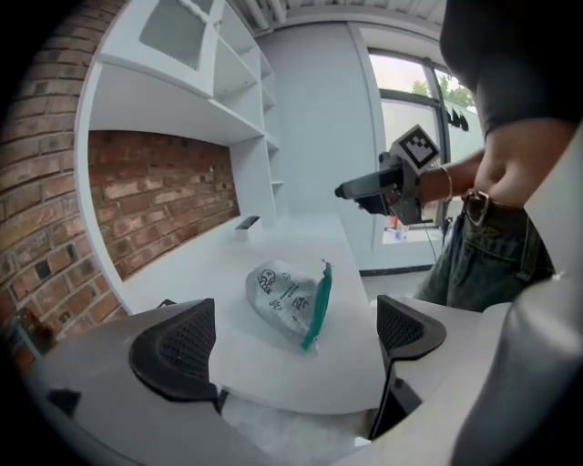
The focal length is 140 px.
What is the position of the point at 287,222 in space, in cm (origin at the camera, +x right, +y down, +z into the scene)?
(-5.3, -5.7, 86.1)

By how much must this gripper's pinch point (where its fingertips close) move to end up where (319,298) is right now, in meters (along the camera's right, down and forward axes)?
(0.035, 0.068, 0.126)

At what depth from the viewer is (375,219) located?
1.126 m

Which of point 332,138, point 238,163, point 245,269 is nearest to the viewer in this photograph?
point 245,269

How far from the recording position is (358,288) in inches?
11.45

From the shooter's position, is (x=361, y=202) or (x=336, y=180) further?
(x=336, y=180)

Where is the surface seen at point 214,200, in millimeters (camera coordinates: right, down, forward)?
(-463, -177, 712)

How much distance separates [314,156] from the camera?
0.991 metres

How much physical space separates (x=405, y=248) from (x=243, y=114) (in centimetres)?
169.2

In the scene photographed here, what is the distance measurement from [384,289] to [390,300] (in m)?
1.385

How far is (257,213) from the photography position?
79.2 cm

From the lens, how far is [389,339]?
7.7 cm

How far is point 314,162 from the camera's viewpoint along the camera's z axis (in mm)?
1008

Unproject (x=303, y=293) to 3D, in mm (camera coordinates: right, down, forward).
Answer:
(16, 123, 260)

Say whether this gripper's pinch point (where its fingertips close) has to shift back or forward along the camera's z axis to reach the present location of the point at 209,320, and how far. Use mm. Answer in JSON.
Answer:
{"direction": "back", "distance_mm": 23}

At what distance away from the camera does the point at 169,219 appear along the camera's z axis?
1.460ft

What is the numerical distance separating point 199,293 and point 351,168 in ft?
3.902

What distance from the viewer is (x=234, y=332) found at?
0.210 m

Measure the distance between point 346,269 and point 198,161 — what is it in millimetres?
816

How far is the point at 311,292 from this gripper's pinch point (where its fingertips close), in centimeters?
16.3

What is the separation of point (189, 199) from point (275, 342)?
0.671 meters

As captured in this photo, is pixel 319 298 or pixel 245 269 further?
pixel 245 269

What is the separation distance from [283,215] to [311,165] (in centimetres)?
45.3

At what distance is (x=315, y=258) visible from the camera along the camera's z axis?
439mm

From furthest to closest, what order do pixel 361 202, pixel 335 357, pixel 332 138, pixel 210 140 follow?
1. pixel 332 138
2. pixel 210 140
3. pixel 361 202
4. pixel 335 357

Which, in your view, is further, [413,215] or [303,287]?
[303,287]

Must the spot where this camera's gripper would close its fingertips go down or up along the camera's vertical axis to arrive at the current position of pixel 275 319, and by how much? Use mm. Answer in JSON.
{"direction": "down", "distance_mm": 100}
